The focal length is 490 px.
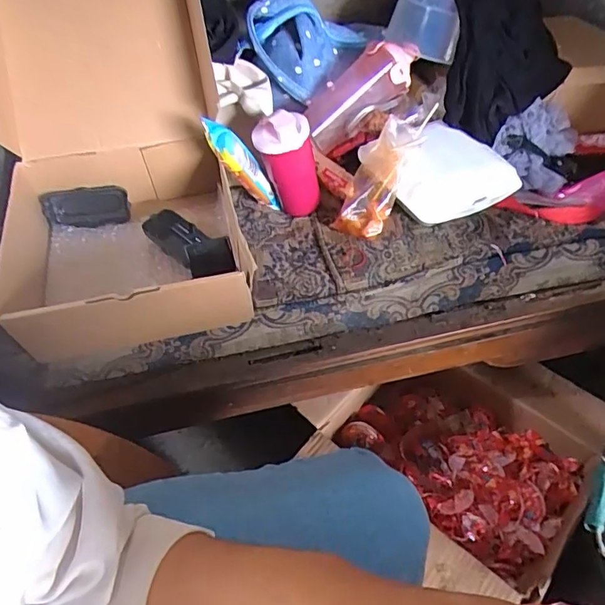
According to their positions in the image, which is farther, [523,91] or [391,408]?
[391,408]

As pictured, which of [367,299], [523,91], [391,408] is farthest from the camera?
[391,408]

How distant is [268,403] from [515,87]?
55.6 centimetres

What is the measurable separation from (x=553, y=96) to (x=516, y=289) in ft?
1.008

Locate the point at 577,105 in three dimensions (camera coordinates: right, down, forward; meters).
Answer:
(0.417, -0.299, 0.747)

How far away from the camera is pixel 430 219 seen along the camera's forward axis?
2.244 feet

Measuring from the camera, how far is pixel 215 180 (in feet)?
2.329

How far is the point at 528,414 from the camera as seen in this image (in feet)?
2.526

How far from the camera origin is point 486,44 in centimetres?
68.7

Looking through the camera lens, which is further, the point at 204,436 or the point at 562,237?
the point at 204,436

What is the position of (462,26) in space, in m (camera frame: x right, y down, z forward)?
(0.238, -0.410, 0.731)

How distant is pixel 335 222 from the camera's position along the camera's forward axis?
0.698m

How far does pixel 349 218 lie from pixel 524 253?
0.240 m

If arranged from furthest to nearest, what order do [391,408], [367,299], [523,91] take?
[391,408] > [523,91] > [367,299]

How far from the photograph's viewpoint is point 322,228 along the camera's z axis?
712 mm

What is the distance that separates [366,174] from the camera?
66.9 centimetres

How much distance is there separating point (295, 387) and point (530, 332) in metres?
0.336

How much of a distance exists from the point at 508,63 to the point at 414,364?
0.430 meters

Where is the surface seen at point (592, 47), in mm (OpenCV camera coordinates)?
(450, -396, 765)

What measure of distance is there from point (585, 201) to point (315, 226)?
1.256 feet

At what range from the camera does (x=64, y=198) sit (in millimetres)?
685

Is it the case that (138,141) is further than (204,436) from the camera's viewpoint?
No

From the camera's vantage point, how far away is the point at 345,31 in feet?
2.654
